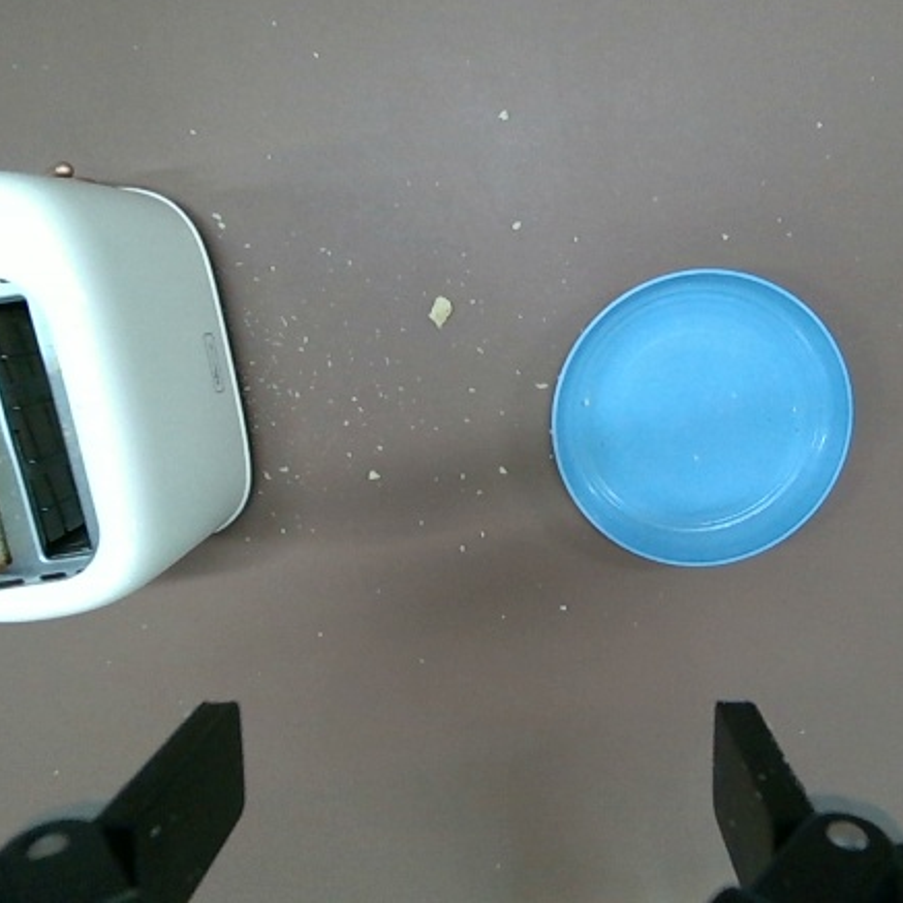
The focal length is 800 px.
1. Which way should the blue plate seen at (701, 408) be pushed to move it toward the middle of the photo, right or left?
Left
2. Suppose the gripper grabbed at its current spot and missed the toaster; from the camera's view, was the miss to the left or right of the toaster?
Right
